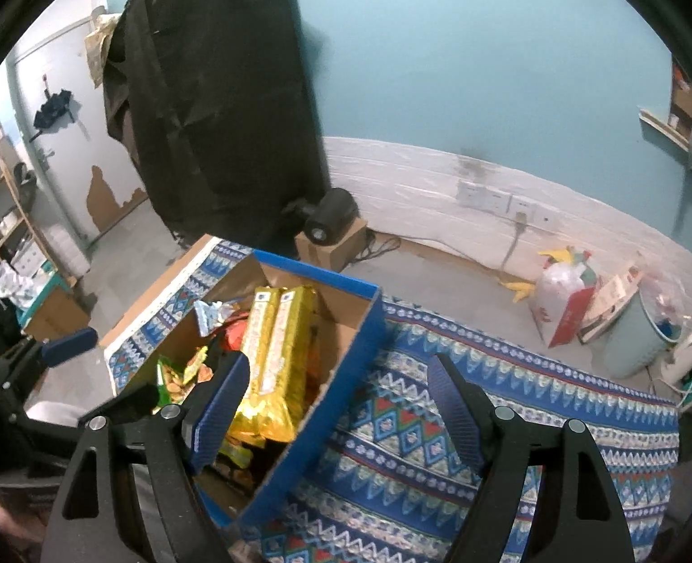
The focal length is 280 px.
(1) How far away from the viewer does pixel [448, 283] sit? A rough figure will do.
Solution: 0.93 m.
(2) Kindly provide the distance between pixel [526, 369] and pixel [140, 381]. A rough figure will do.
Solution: 0.53 m.
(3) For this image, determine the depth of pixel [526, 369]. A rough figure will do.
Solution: 0.32 m.
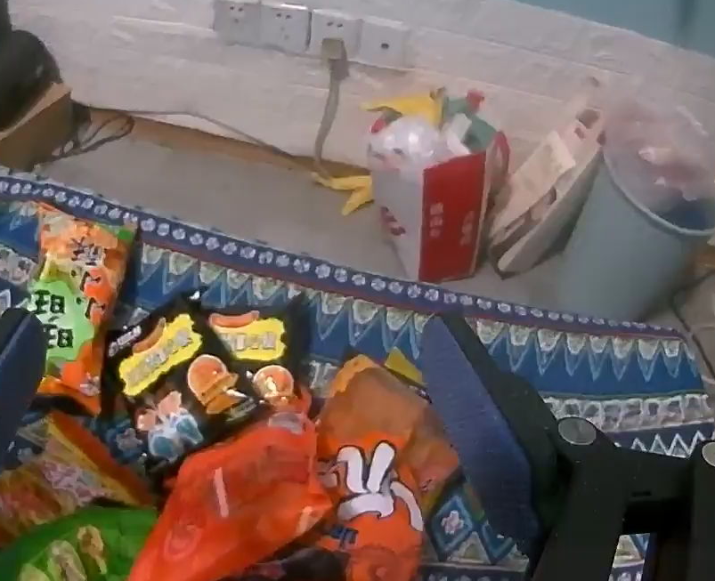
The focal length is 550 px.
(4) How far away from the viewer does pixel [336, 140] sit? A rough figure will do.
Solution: 0.99 m.
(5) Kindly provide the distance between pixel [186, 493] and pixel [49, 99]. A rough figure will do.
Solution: 1.01 m.
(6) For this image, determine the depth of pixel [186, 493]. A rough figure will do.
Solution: 0.24 m.
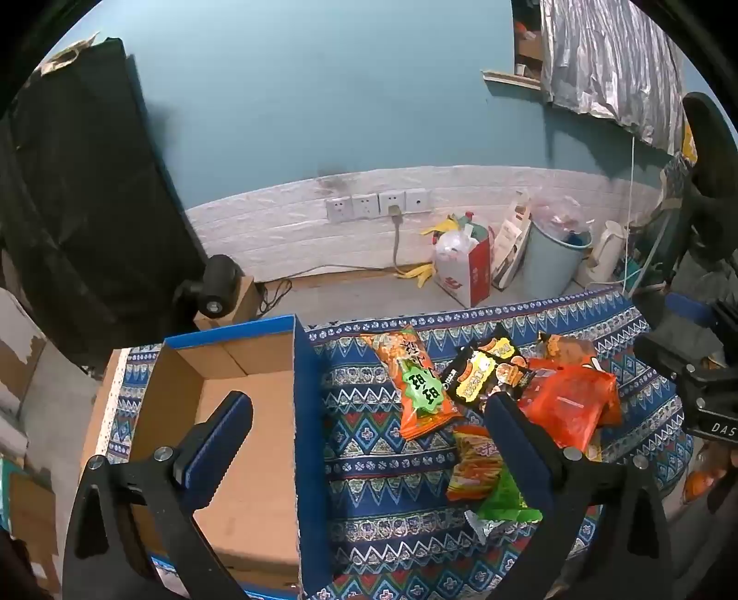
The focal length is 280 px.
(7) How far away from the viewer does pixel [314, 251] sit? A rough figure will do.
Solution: 0.99 m.
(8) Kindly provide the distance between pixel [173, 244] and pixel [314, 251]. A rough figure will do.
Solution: 0.51 m.
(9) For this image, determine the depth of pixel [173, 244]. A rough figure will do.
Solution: 0.75 m.
